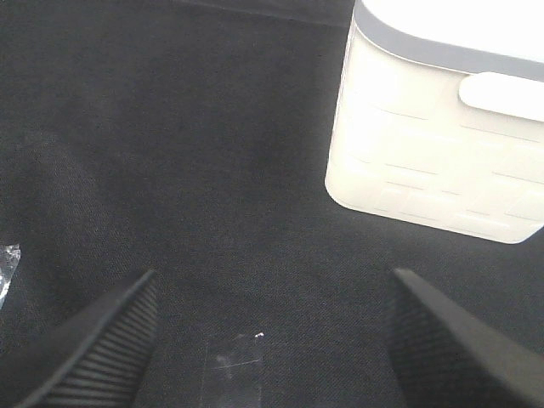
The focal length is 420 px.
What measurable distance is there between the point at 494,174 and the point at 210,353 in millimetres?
274

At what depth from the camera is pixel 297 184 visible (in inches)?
18.29

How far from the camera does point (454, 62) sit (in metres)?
0.279

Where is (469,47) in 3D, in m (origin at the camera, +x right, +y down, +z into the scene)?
(0.124, -0.089, 0.269)

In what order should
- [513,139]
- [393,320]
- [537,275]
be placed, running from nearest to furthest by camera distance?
[393,320], [513,139], [537,275]

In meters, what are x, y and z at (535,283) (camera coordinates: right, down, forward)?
(0.254, 0.091, 0.415)

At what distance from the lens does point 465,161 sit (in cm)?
35.0

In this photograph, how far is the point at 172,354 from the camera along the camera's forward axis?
0.341 m

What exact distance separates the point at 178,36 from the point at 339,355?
18.62 inches

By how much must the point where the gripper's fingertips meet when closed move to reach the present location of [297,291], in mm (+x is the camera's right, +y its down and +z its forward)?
(22, 61, 266)

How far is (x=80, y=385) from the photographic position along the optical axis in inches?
2.88

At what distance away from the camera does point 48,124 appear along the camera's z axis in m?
0.477

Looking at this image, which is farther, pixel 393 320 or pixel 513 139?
pixel 513 139

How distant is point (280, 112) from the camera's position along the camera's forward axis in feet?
1.749

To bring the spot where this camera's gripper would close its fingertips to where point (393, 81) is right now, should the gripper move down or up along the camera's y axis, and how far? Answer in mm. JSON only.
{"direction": "up", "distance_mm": 108}

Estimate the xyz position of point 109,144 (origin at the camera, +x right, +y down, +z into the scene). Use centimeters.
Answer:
(-17.9, -4.9, 46.9)

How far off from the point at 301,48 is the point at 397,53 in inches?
14.27

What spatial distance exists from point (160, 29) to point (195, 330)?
44.1 centimetres

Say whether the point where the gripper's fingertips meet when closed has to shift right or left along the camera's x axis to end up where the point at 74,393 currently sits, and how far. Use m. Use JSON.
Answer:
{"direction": "left", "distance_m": 0.033}

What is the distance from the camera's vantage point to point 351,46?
1.035 feet

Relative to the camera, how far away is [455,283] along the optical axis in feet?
1.336

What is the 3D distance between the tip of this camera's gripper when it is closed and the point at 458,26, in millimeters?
238

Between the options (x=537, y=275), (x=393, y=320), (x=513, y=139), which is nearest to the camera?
(x=393, y=320)

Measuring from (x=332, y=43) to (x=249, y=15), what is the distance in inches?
5.39

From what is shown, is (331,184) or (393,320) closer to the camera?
(393,320)

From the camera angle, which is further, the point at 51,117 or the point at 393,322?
the point at 51,117

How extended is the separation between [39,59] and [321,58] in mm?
374
